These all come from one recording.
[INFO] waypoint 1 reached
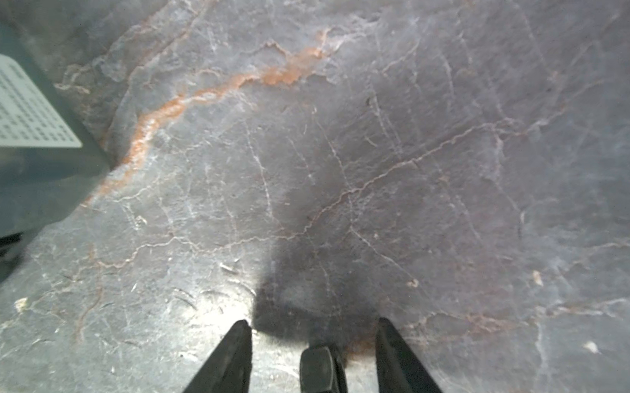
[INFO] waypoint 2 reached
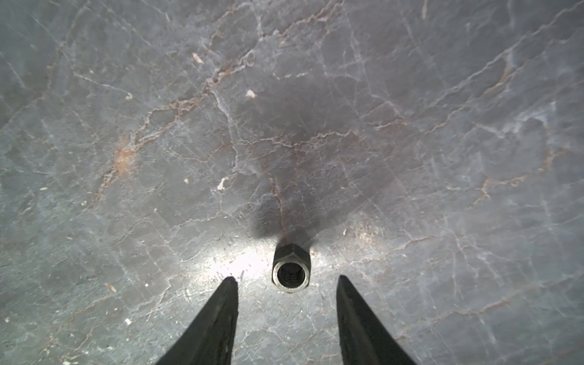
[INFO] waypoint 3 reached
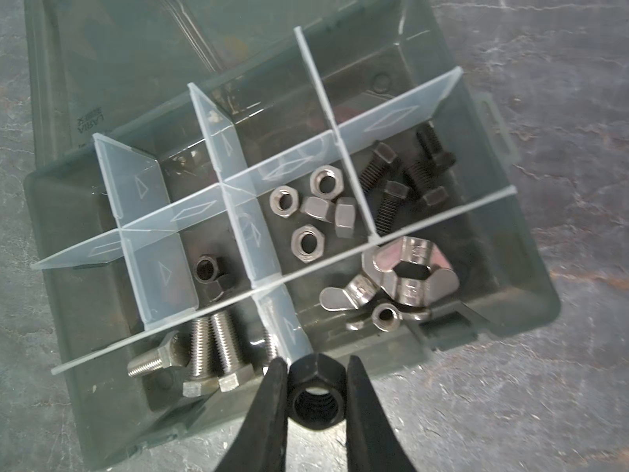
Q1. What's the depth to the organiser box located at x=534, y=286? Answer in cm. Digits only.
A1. 14.5

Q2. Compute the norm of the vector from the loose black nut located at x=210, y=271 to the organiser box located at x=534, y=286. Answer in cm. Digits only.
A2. 21.7

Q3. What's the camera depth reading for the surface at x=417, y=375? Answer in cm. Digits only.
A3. 19.0

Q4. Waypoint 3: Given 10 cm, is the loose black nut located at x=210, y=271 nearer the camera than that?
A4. No.

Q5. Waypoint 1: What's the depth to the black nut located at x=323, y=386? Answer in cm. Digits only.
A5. 8.3

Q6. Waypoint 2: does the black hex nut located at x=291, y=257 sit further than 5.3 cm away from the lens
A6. Yes.

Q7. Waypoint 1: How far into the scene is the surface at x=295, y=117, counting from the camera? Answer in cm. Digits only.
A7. 9.0

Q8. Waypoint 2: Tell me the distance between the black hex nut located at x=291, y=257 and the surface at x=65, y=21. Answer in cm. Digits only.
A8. 15.6

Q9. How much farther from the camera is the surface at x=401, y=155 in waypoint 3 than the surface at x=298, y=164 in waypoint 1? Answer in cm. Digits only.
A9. 9.9

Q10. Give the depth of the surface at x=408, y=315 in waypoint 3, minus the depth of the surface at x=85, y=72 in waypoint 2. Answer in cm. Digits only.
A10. 6.7

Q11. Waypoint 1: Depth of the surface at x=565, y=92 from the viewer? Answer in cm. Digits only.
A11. 8.0

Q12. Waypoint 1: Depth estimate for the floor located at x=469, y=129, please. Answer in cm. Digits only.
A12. 8.4

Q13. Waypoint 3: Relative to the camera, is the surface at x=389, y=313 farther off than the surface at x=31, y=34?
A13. No.

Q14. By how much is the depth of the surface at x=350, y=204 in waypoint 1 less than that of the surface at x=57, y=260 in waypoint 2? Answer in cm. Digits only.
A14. 3.6

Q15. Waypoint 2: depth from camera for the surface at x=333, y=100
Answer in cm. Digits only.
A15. 10.1

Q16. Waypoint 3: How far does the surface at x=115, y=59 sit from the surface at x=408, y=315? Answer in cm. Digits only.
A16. 32.4

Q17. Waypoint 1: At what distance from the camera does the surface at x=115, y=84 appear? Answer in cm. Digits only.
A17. 9.5

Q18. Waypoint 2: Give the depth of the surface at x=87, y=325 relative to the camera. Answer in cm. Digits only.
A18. 13.8

